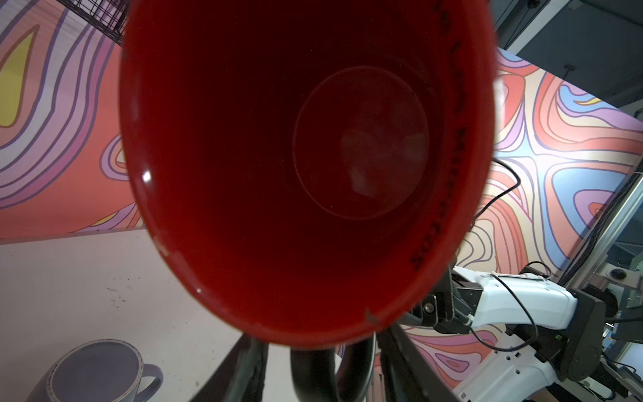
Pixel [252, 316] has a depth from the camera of 7 cm.
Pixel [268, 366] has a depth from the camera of 46 cm.
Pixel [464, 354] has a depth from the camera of 63 cm.
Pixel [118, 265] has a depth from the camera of 46 cm.
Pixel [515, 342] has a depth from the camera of 36 cm.
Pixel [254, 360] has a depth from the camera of 7 cm.
